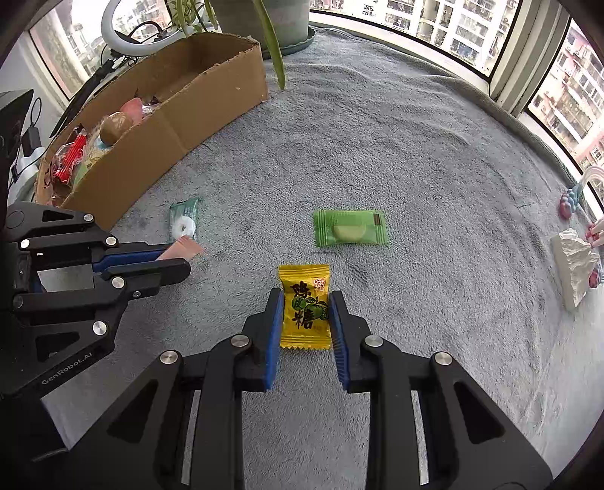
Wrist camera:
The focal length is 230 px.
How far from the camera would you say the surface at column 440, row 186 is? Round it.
Maybe 16 cm.
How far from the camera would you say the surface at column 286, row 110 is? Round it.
Maybe 19 cm.
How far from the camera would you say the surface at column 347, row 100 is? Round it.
Maybe 20 cm.
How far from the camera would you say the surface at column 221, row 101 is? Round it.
Maybe 16 cm.
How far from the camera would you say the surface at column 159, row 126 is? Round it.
Maybe 13 cm.
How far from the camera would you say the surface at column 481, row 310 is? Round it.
Maybe 12 cm.
